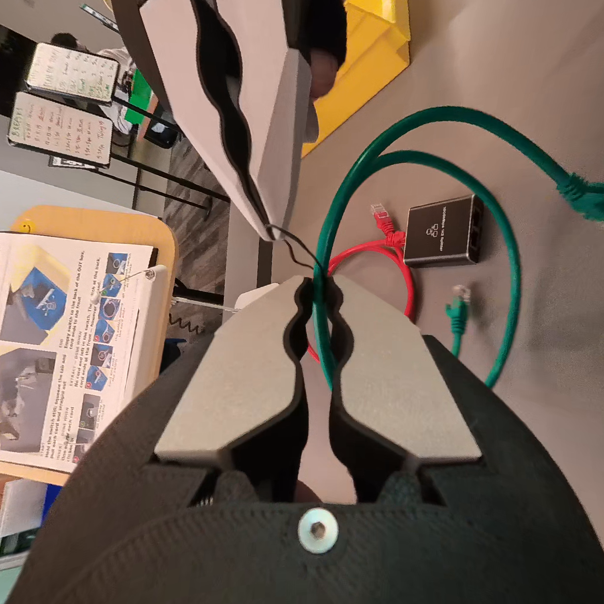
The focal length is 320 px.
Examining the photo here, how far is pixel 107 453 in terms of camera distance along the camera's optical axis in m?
0.066

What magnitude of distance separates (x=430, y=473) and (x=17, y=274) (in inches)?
21.46

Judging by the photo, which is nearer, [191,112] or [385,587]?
[385,587]

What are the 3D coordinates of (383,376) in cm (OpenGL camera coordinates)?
(2.1, -1.8, -7.9)

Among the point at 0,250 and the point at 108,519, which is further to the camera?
the point at 0,250

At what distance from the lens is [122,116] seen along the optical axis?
2480 millimetres

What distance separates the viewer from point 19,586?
0.160 feet

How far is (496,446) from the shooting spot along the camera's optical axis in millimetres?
62

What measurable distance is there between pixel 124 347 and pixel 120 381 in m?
0.039

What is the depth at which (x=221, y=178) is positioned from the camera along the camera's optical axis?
5.45 inches

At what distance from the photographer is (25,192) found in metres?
3.954

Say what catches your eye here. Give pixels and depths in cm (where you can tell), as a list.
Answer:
- switch (442, 232): 25.6 cm
- coiled green ethernet cord (513, 296)

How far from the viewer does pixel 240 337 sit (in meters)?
0.094

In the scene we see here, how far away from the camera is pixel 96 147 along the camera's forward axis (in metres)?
1.441

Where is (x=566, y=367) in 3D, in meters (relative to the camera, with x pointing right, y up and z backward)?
(0.169, -0.041, -0.193)

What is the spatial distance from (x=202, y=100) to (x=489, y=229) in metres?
0.223

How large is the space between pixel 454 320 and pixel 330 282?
0.166 m

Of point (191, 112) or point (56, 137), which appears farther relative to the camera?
point (56, 137)
